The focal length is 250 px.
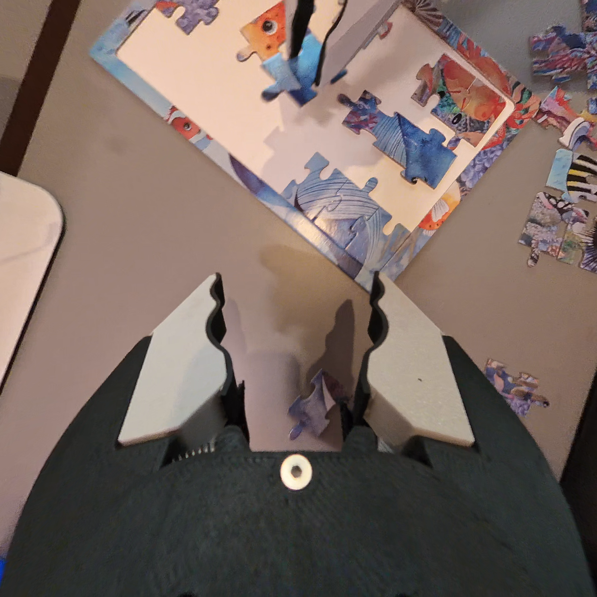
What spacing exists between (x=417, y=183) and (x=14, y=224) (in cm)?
31.9

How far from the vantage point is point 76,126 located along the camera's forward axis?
19.7 cm

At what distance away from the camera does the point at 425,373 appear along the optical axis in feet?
0.243

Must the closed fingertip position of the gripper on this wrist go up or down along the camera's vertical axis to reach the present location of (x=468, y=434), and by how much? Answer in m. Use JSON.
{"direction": "down", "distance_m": 0.048}

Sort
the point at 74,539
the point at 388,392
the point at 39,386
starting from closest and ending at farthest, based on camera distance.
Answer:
the point at 74,539 → the point at 388,392 → the point at 39,386

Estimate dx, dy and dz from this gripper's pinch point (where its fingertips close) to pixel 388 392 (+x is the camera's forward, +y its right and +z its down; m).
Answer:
(-0.083, 0.024, 0.041)

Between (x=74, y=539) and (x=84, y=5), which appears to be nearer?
(x=74, y=539)

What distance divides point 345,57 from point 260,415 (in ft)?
0.802

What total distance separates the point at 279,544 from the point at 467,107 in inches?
11.70

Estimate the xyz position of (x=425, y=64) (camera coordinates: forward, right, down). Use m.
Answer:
(0.208, 0.105, -0.194)

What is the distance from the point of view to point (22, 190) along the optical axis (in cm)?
19.3

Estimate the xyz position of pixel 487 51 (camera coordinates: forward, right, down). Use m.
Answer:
(0.209, 0.158, -0.206)

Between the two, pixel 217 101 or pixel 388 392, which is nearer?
pixel 388 392

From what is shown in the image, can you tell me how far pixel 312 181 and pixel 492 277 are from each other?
6.69 inches

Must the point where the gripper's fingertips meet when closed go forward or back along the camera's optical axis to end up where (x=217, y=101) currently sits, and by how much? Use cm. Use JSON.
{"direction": "forward", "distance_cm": 5.0}

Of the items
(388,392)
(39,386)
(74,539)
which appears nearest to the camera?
(74,539)

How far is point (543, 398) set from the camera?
211mm

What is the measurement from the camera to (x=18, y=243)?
0.192 metres

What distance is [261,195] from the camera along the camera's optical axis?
20.3 cm

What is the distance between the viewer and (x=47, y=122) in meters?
0.197

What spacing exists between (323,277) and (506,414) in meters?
0.152

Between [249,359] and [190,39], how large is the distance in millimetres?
260

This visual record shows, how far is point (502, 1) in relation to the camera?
0.209m

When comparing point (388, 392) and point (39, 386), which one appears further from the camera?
point (39, 386)

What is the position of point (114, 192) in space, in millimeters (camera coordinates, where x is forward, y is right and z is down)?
(199, -146, -84)

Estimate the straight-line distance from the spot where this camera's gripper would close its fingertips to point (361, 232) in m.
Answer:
0.084

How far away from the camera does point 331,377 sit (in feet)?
0.673
